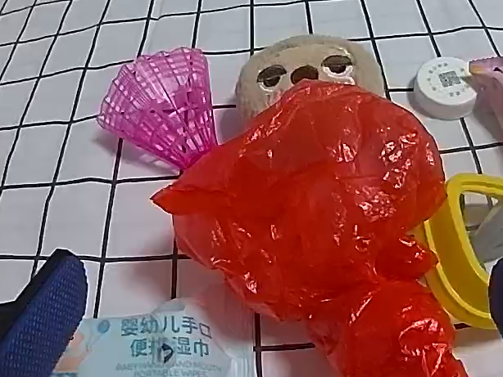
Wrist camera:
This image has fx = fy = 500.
Side to side, the width of the white round cap seen at x=445, y=93 is about 3.4 cm.
The range from the camera to the white round cap seen at x=445, y=93 is 26.8 cm.
